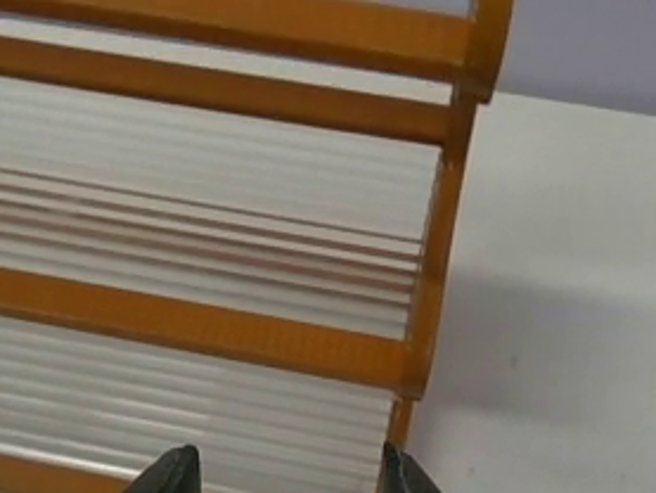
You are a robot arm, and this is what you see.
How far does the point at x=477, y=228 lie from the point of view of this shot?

Approx. 600 mm.

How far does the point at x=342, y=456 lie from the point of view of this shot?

Approx. 514 mm.

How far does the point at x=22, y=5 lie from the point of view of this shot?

Approx. 295 mm.

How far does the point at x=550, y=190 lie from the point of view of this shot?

Approx. 618 mm.

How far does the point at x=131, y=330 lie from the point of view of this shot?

Approx. 380 mm.

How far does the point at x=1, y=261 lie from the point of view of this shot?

Approx. 571 mm.

